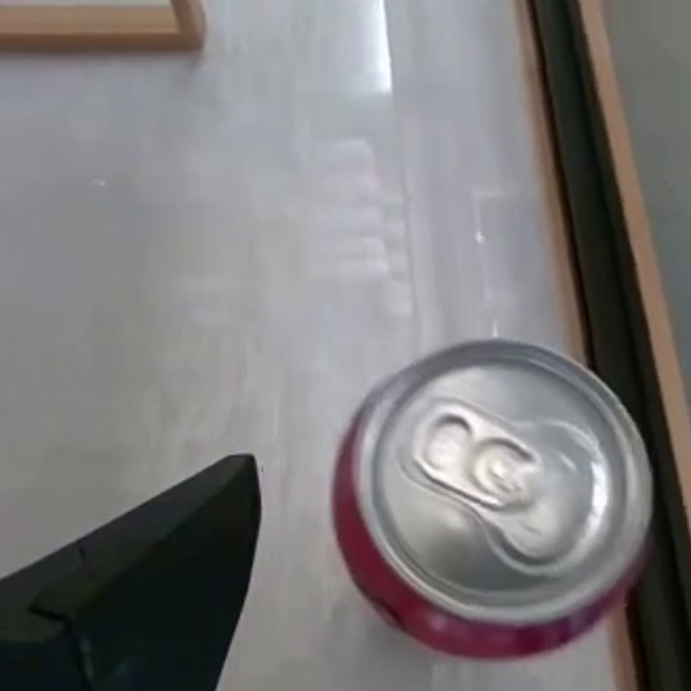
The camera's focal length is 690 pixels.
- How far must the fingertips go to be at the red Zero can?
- 2.6cm
